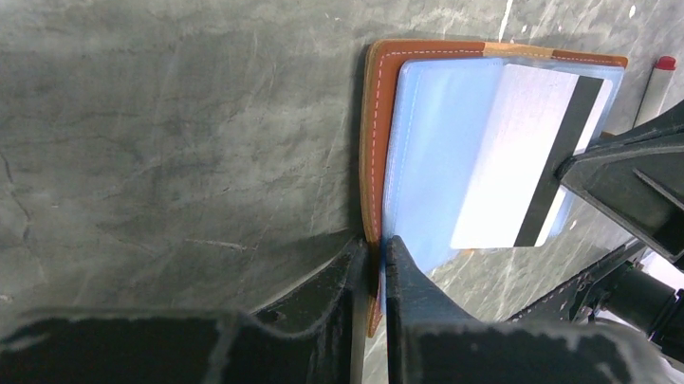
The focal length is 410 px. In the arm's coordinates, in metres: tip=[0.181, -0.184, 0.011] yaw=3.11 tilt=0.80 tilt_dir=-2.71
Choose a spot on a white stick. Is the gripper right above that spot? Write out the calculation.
White stick: pixel (654, 91)
Going straight down, the gripper lands at: (363, 230)
Gap right in the picture ≈ 0.258 m
Gap up in the picture ≈ 0.002 m
Picture right, in the arm's axes = (cos(yaw), sin(yaw)) = (cos(3.11), sin(3.11)) = (-1.000, 0.032)
Picture up, in the arm's axes = (-sin(yaw), cos(yaw)) = (-0.032, -1.000)
Move = gap right × picture right + gap up × picture up = 0.258 × (-1.000, 0.032) + 0.002 × (-0.032, -1.000) = (-0.258, 0.006) m
Goal = tip + move = (0.181, -0.184) + (-0.258, 0.006) = (-0.077, -0.178) m
Distance to move = √((-0.258)² + 0.006²) = 0.258 m
Lined up (within 0.02 m)? 0.258 ≥ 0.02, so no
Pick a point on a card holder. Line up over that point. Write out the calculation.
Card holder: pixel (426, 153)
Going straight down, the gripper lands at: (363, 230)
Gap right in the picture ≈ 0.024 m
Gap up in the picture ≈ 0.027 m
Picture right, in the arm's axes = (cos(yaw), sin(yaw)) = (cos(3.11), sin(3.11)) = (-1.000, 0.032)
Picture up, in the arm's axes = (-sin(yaw), cos(yaw)) = (-0.032, -1.000)
Move = gap right × picture right + gap up × picture up = 0.024 × (-1.000, 0.032) + 0.027 × (-0.032, -1.000) = (-0.025, -0.026) m
Goal = tip + move = (0.181, -0.184) + (-0.025, -0.026) = (0.156, -0.210) m
Distance to move = √((-0.025)² + (-0.026)²) = 0.036 m
Lined up already (within 0.02 m)? 0.036 ≥ 0.02, so no
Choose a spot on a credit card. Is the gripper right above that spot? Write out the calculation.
Credit card: pixel (511, 153)
Going straight down, the gripper lands at: (363, 230)
Gap right in the picture ≈ 0.070 m
Gap up in the picture ≈ 0.015 m
Picture right, in the arm's axes = (cos(yaw), sin(yaw)) = (cos(3.11), sin(3.11)) = (-1.000, 0.032)
Picture up, in the arm's axes = (-sin(yaw), cos(yaw)) = (-0.032, -1.000)
Move = gap right × picture right + gap up × picture up = 0.070 × (-1.000, 0.032) + 0.015 × (-0.032, -1.000) = (-0.070, -0.013) m
Goal = tip + move = (0.181, -0.184) + (-0.070, -0.013) = (0.111, -0.197) m
Distance to move = √((-0.070)² + (-0.013)²) = 0.071 m
Lined up (within 0.02 m)? 0.071 ≥ 0.02, so no
